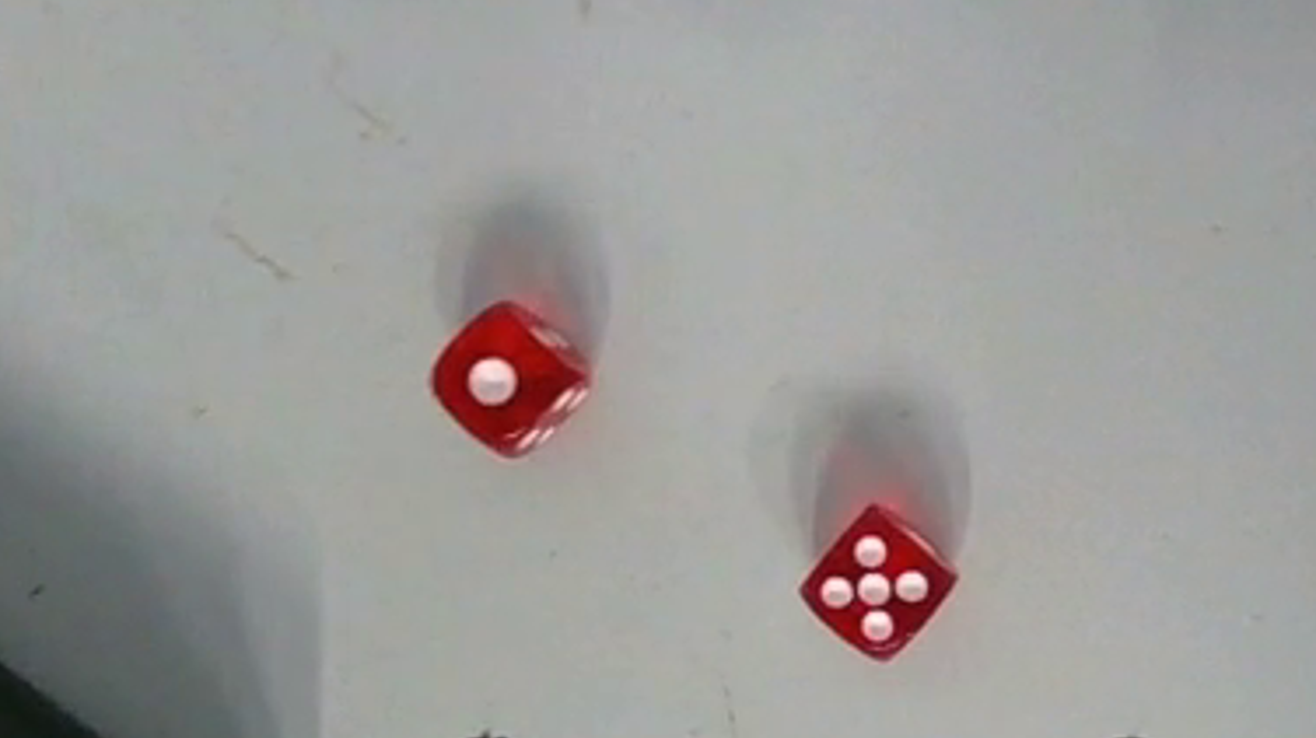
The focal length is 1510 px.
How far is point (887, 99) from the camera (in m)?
0.224
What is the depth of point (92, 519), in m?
0.249
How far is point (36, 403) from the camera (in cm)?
24.8
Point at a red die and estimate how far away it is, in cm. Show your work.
Position in the image: (883, 578)
Endpoints: (833, 629), (922, 540)
Apparent size = √((922 - 833)² + (629 - 540)²) = 126 px
Physical size ≈ 1.8 cm
Distance = focal length · physical size / apparent size = 1510 · 1.8 / 126 = 21.6 cm
